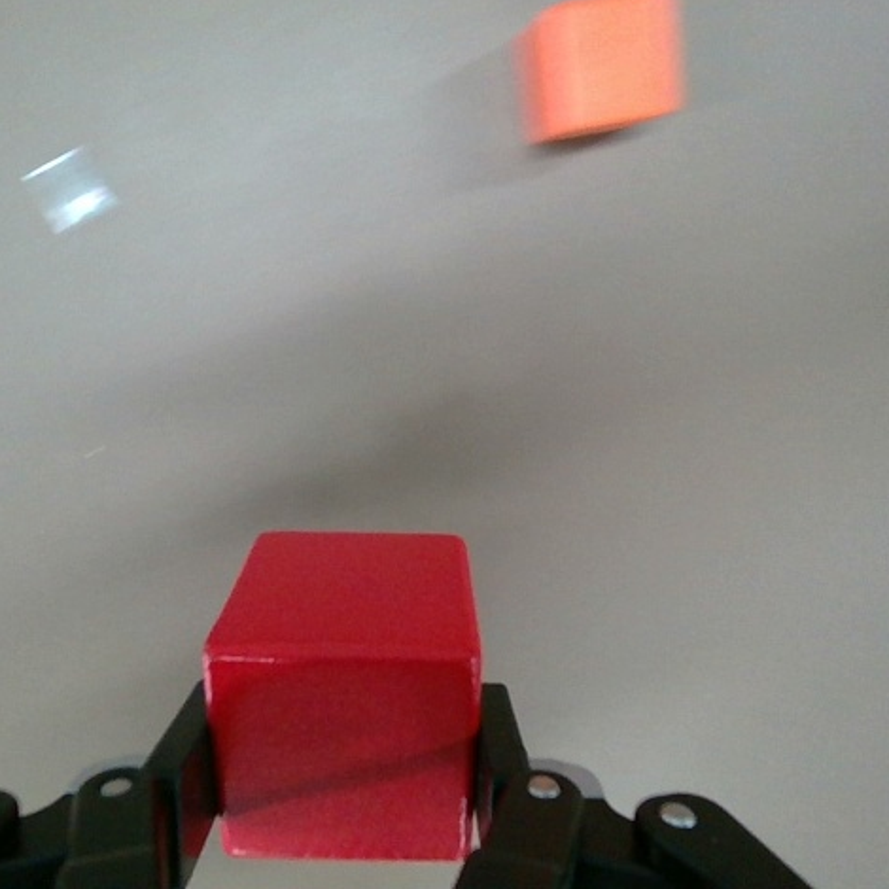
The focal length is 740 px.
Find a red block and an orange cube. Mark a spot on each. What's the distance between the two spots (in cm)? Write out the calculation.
Red block: at (341, 647), depth ≈ 13.0 cm
Orange cube: at (602, 57), depth ≈ 30.5 cm
Offset across the image ≈ 22.0 cm
Depth offset = 30.5 - 13.0 = 17.5 cm
Distance = √(offset across the image² + depth offset²) = √(22.0² + 17.5²) = 28.1 cm
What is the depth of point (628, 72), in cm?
30.8
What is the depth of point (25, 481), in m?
0.378
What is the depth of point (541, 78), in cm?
33.1
